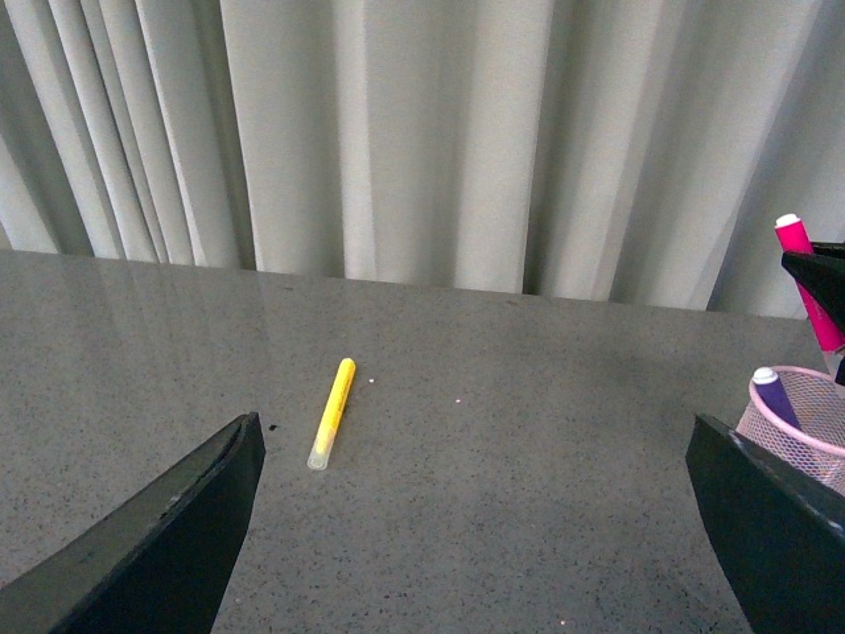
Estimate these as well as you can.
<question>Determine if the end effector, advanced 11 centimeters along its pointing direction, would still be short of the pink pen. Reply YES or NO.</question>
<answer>YES</answer>
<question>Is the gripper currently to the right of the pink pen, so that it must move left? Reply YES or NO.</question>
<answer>NO</answer>
